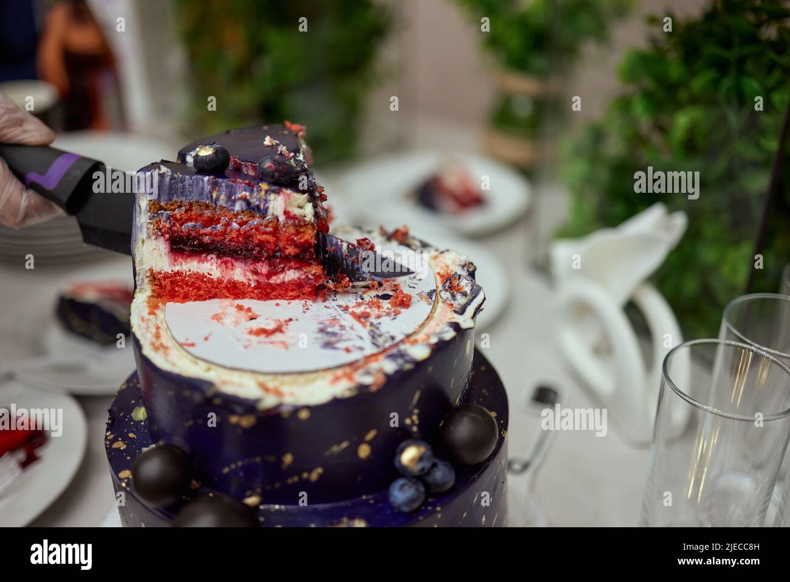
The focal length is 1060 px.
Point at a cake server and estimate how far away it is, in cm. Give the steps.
Pixel: (355, 261)
Edge pixels: (315, 248), (413, 273)
Apparent span = √((413 - 315)² + (273 - 248)²) = 101 px
Actual span ≈ 6.1 cm
Distance = focal length × actual span / apparent span = 1060 × 6.1 / 101 = 64.0 cm
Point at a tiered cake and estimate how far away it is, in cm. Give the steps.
Pixel: (295, 360)
Edge pixels: (137, 205), (500, 524)
Apparent span = √((500 - 137)² + (524 - 205)²) = 483 px
Actual span ≈ 27.5 cm
Distance = focal length × actual span / apparent span = 1060 × 27.5 / 483 = 60.4 cm
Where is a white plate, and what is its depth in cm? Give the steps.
Pixel: (415, 170)
Edge pixels: (331, 192), (528, 199)
Apparent span = √((528 - 331)² + (199 - 192)²) = 197 px
Actual span ≈ 21.7 cm
Distance = focal length × actual span / apparent span = 1060 × 21.7 / 197 = 116.8 cm
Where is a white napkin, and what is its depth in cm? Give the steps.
Pixel: (620, 252)
Edge pixels: (552, 275), (685, 228)
Apparent span = √((685 - 552)² + (275 - 228)²) = 141 px
Actual span ≈ 10.9 cm
Distance = focal length × actual span / apparent span = 1060 × 10.9 / 141 = 81.9 cm
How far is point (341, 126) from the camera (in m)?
1.231
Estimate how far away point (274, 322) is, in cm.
60.8
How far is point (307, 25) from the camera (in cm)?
112.3
